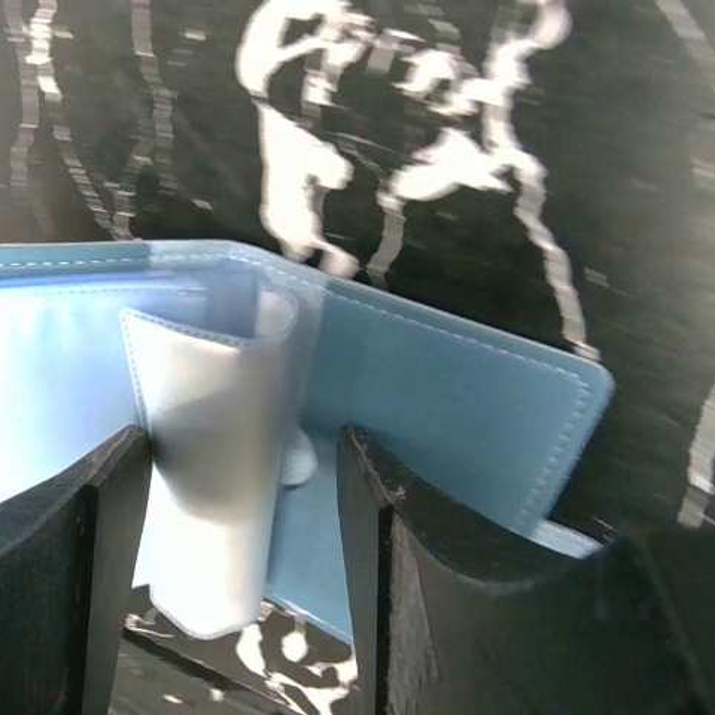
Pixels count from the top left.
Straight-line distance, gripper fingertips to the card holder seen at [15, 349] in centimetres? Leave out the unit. 5.2
